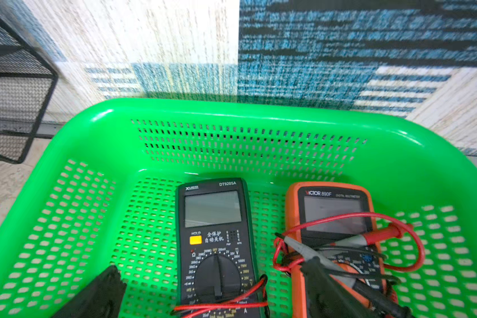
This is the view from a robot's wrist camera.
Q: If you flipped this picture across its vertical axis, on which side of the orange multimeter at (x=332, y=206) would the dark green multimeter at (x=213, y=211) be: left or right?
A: Right
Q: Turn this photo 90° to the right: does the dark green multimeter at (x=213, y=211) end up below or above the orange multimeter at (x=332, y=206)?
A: Above
